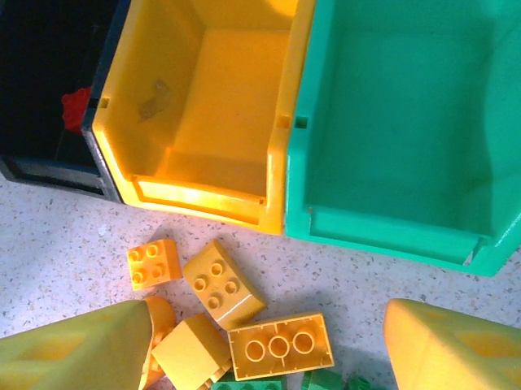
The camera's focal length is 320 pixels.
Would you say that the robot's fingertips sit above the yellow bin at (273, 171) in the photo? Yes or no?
no

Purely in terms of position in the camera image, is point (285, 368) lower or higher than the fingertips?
lower

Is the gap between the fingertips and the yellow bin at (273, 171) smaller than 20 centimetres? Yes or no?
yes

